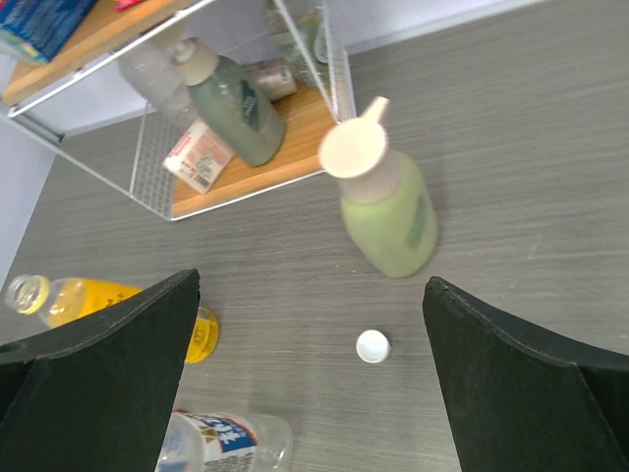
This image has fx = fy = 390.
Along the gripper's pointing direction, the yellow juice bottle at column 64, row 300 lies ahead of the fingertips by 7.7 cm.
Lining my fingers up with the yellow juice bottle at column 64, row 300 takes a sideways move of 20.5 cm left.
